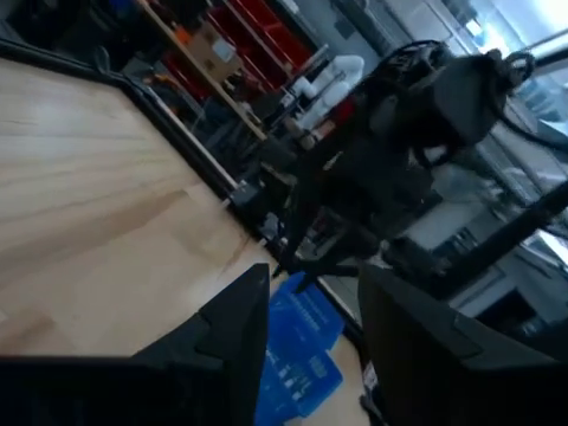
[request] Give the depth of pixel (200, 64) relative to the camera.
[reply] I'd say 104.5in.
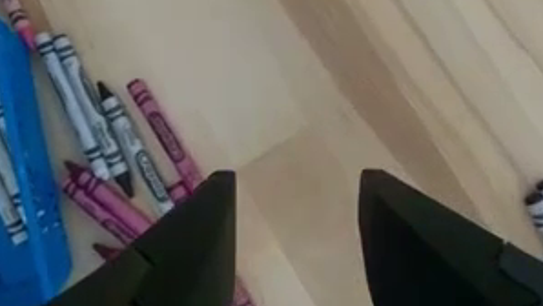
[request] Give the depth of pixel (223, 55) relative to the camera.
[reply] I'd say 11.9in.
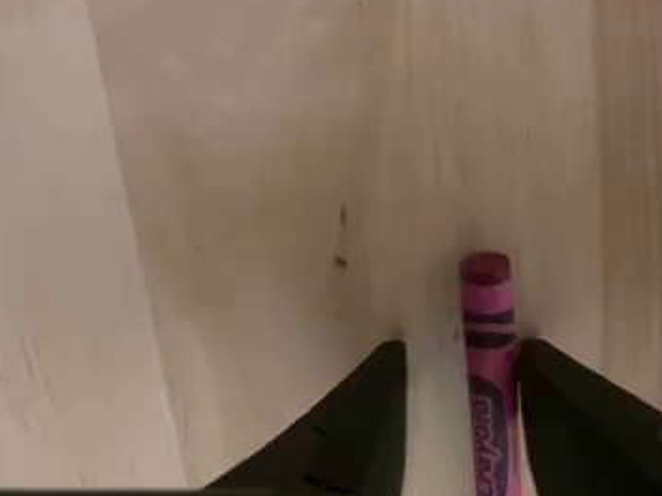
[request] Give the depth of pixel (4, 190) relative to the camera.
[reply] I'd say 3.9in.
